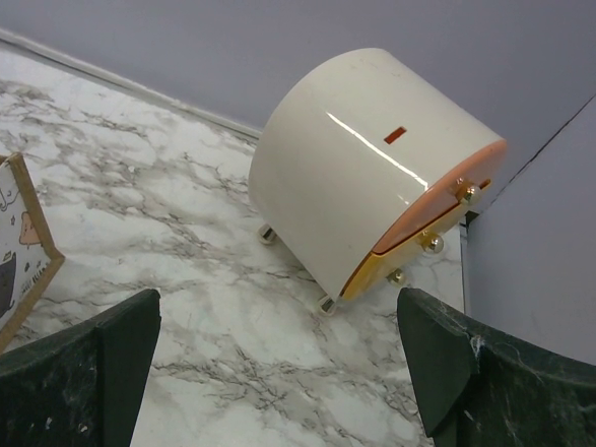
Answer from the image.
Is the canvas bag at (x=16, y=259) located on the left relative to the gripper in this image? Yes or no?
Yes

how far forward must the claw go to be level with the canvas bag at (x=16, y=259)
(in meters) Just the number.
0.146

